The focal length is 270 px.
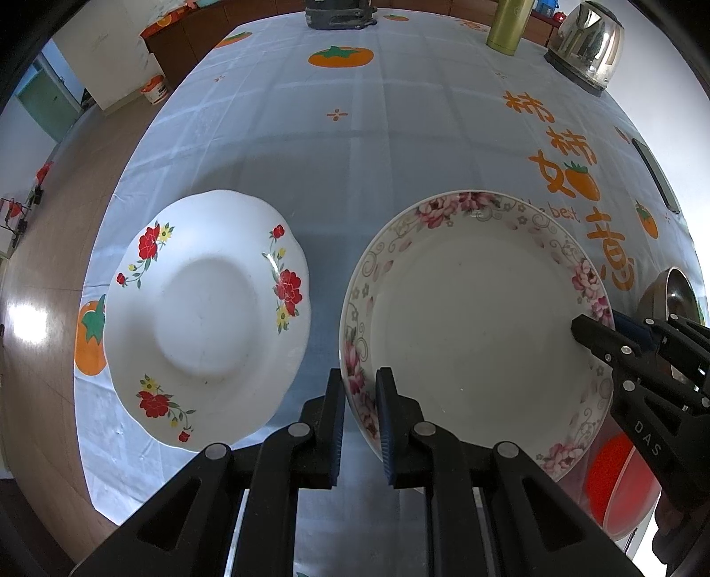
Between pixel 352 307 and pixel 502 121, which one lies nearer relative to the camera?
pixel 352 307

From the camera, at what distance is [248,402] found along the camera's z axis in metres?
0.146

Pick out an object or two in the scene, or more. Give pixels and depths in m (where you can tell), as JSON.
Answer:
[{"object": "persimmon-print tablecloth", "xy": [355, 132], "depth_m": 0.211}, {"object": "steel bowl", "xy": [674, 294]}]

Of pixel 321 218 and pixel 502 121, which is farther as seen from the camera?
pixel 502 121

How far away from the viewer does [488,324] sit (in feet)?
0.483

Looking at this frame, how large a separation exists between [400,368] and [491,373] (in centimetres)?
5.7

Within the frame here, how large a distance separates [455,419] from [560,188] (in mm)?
240

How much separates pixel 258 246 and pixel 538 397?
205mm

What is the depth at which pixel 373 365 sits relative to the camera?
5.25 inches

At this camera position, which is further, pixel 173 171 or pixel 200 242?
pixel 173 171

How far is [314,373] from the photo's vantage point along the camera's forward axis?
165mm

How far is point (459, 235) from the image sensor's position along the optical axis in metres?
0.153

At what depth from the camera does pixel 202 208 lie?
0.550 ft

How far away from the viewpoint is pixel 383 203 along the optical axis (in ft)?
0.630

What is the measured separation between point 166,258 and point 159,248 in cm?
1.1

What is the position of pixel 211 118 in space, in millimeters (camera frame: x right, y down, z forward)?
(-173, -221, 230)

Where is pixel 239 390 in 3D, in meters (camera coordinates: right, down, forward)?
(-0.075, 0.054, 0.155)

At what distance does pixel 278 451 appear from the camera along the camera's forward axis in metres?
0.066
